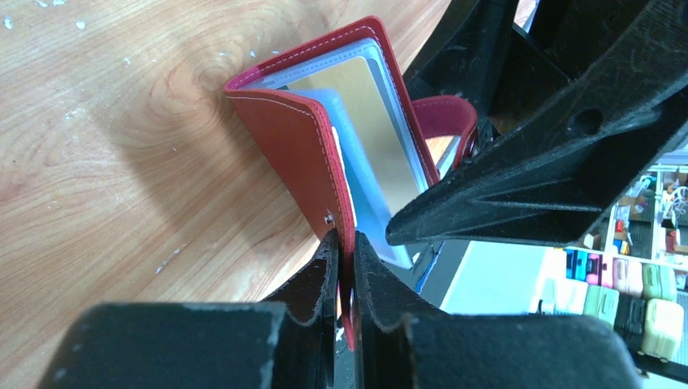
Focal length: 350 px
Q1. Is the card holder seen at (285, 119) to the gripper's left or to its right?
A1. left

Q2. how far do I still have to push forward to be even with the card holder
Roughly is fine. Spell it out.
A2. two centimetres

